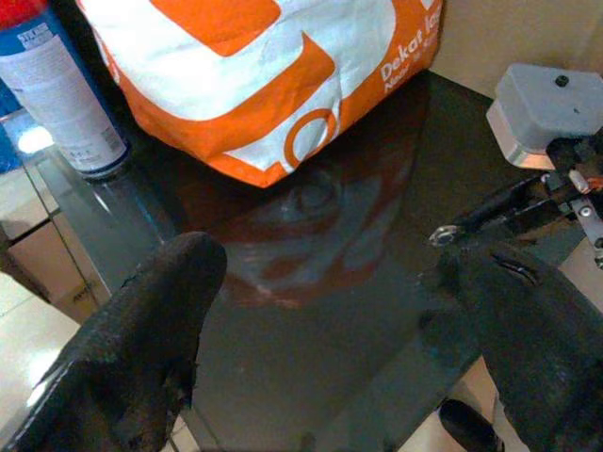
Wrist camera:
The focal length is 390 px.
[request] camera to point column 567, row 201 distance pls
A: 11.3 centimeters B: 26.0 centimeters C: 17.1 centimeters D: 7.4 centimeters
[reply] C: 17.1 centimeters
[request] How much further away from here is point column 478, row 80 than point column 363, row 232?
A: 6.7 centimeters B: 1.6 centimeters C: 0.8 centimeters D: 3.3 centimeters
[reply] A: 6.7 centimeters
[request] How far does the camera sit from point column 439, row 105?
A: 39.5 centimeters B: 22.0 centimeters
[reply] A: 39.5 centimeters
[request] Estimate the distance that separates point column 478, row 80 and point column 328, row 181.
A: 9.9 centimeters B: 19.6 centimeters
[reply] B: 19.6 centimeters
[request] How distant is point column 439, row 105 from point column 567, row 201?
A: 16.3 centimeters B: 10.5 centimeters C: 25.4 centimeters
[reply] C: 25.4 centimeters
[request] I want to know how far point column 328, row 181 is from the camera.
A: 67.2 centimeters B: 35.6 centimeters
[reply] B: 35.6 centimeters
